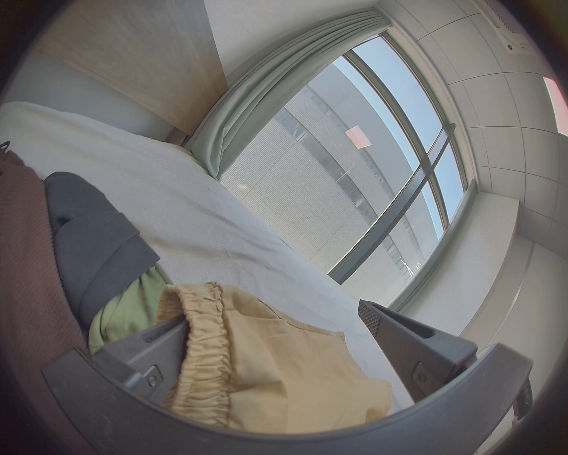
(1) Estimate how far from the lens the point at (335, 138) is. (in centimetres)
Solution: 107
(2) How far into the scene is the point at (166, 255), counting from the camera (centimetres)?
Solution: 17
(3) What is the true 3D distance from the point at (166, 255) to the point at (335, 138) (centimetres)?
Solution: 130
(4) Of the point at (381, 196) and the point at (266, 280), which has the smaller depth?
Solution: point at (266, 280)
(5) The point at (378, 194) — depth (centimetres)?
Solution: 129
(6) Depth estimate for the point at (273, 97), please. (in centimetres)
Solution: 75
